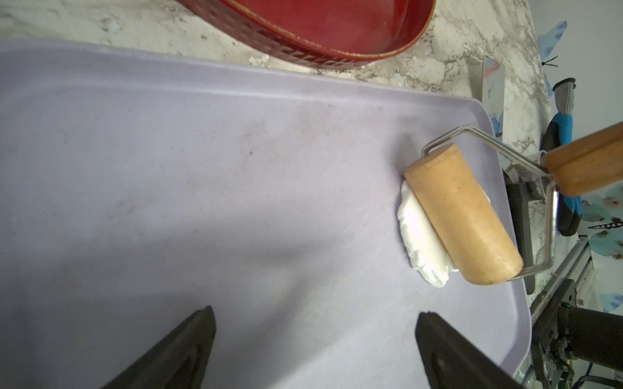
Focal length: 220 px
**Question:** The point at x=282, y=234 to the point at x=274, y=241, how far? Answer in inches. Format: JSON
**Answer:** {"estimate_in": 0.2}

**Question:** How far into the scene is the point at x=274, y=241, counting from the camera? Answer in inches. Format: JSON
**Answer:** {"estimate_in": 4.7}

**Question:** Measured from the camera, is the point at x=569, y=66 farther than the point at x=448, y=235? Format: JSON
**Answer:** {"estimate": true}

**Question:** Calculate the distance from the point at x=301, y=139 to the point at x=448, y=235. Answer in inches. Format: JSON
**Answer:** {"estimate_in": 5.0}

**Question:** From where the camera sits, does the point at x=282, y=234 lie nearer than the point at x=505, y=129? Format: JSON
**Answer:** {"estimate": true}

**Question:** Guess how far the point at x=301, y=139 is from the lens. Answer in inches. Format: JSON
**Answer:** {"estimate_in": 5.3}

